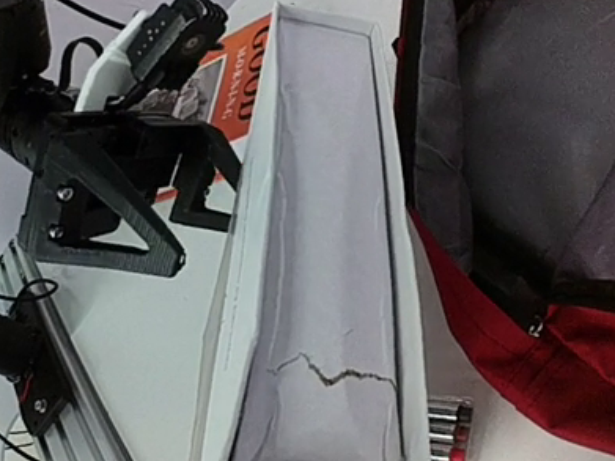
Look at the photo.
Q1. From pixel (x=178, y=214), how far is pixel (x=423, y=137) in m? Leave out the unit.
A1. 0.163

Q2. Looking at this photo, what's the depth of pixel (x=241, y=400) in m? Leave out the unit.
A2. 0.103

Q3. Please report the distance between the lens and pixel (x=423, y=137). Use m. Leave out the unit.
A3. 0.323

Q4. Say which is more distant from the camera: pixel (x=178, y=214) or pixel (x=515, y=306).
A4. pixel (x=178, y=214)

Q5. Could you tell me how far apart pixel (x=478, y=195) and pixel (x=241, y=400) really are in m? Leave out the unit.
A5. 0.271

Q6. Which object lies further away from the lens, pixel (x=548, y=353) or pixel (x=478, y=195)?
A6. pixel (x=478, y=195)

